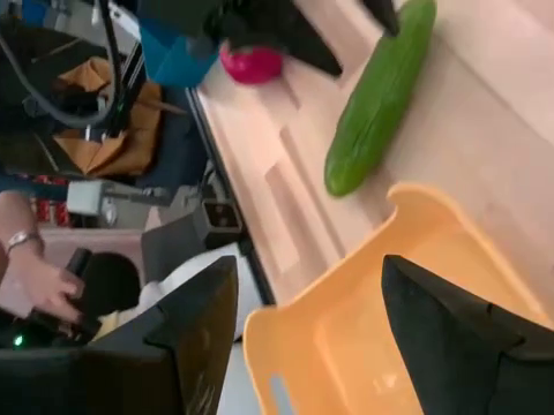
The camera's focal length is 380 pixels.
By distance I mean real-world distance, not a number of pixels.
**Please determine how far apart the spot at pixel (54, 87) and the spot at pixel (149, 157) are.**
approx 16.2 inches

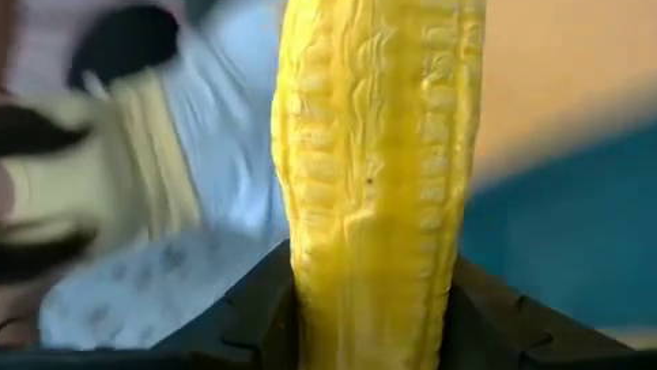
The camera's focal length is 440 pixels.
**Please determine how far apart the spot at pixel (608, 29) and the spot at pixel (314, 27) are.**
approx 7.3 inches

